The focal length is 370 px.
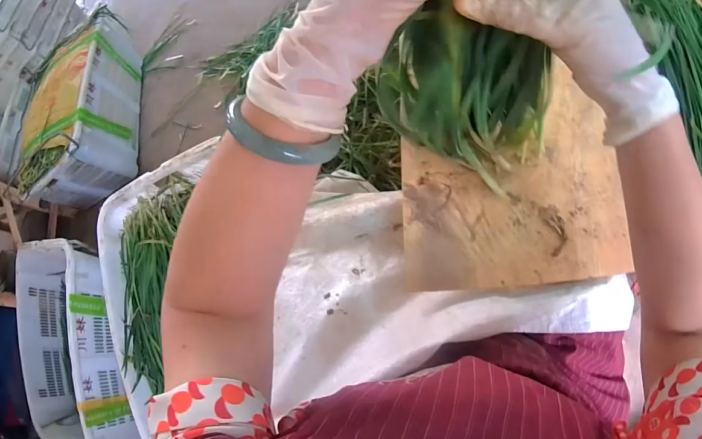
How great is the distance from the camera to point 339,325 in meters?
0.427

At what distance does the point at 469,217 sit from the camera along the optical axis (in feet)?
1.297

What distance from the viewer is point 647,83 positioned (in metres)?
0.136

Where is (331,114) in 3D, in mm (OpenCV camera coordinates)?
(-12, -56, 193)

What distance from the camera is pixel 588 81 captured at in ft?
0.524

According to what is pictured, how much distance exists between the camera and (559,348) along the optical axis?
1.108ft

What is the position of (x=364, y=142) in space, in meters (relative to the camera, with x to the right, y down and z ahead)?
(0.028, -0.170, 0.808)

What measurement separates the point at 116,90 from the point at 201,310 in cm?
128.3

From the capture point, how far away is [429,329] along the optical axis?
361 millimetres

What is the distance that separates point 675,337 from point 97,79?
1.491m

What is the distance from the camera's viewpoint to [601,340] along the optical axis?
0.337m

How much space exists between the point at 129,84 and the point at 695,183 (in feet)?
5.210

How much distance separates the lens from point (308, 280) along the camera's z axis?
1.538 ft

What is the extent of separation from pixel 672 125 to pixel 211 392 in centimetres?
29.9

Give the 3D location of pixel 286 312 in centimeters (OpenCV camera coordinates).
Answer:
(-8.3, 11.6, 45.0)

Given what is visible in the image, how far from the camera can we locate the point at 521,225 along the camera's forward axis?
0.375m
